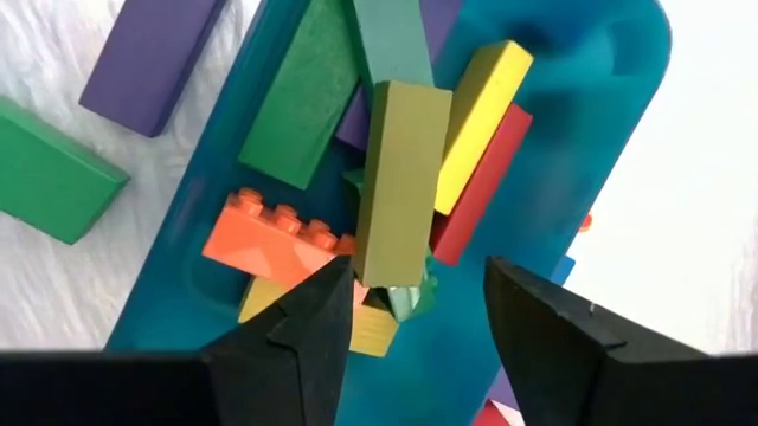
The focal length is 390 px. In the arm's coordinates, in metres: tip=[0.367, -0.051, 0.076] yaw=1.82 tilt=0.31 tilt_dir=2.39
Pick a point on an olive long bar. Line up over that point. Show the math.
Olive long bar: at (403, 194)
Spot straight below the gripper: (386, 247)
Offset right in the picture ≈ 0.006 m
Offset up in the picture ≈ 0.019 m
Picture right, in the arm's axes = (cos(yaw), sin(yaw)) = (cos(1.82), sin(1.82)) = (-0.247, 0.969)
Picture up, in the arm's axes = (-sin(yaw), cos(yaw)) = (-0.969, -0.247)
Move = offset right × picture right + offset up × picture up = 0.006 × (-0.247, 0.969) + 0.019 × (-0.969, -0.247) = (-0.020, 0.001) m
Goal = tip + move = (0.367, -0.051) + (-0.020, 0.001) = (0.347, -0.050) m
Distance to move = √((-0.020)² + 0.001²) = 0.02002 m
Already lined up (within 0.02 m)? 0.02002 ≥ 0.02, so no
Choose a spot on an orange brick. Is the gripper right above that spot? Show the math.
Orange brick: at (275, 234)
Spot straight below the gripper: (386, 247)
Offset right in the picture ≈ -0.039 m
Offset up in the picture ≈ 0.005 m
Picture right, in the arm's axes = (cos(yaw), sin(yaw)) = (cos(1.82), sin(1.82)) = (-0.247, 0.969)
Picture up, in the arm's axes = (-sin(yaw), cos(yaw)) = (-0.969, -0.247)
Move = offset right × picture right + offset up × picture up = -0.039 × (-0.247, 0.969) + 0.005 × (-0.969, -0.247) = (0.005, -0.039) m
Goal = tip + move = (0.367, -0.051) + (0.005, -0.039) = (0.372, -0.090) m
Distance to move = √(0.005² + (-0.039)²) = 0.039 m
Lined up (within 0.02 m)? 0.039 ≥ 0.02, so no
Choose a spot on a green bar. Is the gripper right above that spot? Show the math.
Green bar: at (306, 109)
Spot straight below the gripper: (386, 247)
Offset right in the picture ≈ -0.026 m
Offset up in the picture ≈ 0.049 m
Picture right, in the arm's axes = (cos(yaw), sin(yaw)) = (cos(1.82), sin(1.82)) = (-0.247, 0.969)
Picture up, in the arm's axes = (-sin(yaw), cos(yaw)) = (-0.969, -0.247)
Move = offset right × picture right + offset up × picture up = -0.026 × (-0.247, 0.969) + 0.049 × (-0.969, -0.247) = (-0.041, -0.037) m
Goal = tip + move = (0.367, -0.051) + (-0.041, -0.037) = (0.326, -0.088) m
Distance to move = √((-0.041)² + (-0.037)²) = 0.055 m
Lined up (within 0.02 m)? 0.055 ≥ 0.02, so no
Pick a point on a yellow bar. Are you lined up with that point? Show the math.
Yellow bar: at (481, 109)
Spot straight below the gripper: (386, 247)
Offset right in the picture ≈ 0.045 m
Offset up in the picture ≈ 0.051 m
Picture right, in the arm's axes = (cos(yaw), sin(yaw)) = (cos(1.82), sin(1.82)) = (-0.247, 0.969)
Picture up, in the arm's axes = (-sin(yaw), cos(yaw)) = (-0.969, -0.247)
Move = offset right × picture right + offset up × picture up = 0.045 × (-0.247, 0.969) + 0.051 × (-0.969, -0.247) = (-0.061, 0.031) m
Goal = tip + move = (0.367, -0.051) + (-0.061, 0.031) = (0.306, -0.020) m
Distance to move = √((-0.061)² + 0.031²) = 0.068 m
Lined up (within 0.02 m)? 0.068 ≥ 0.02, so no
